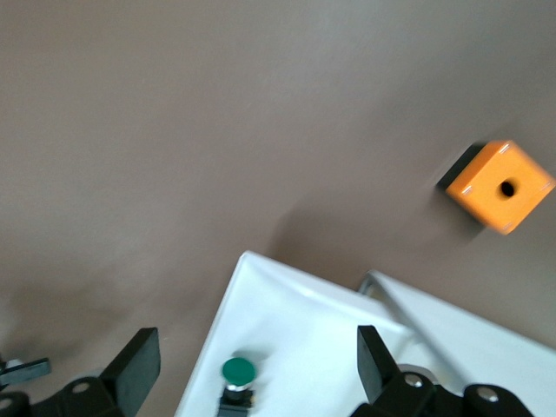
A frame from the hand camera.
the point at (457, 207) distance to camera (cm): 43.3
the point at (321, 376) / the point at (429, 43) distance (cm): 41.3
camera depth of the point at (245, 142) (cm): 41.8
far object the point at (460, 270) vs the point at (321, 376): point at (460, 270)
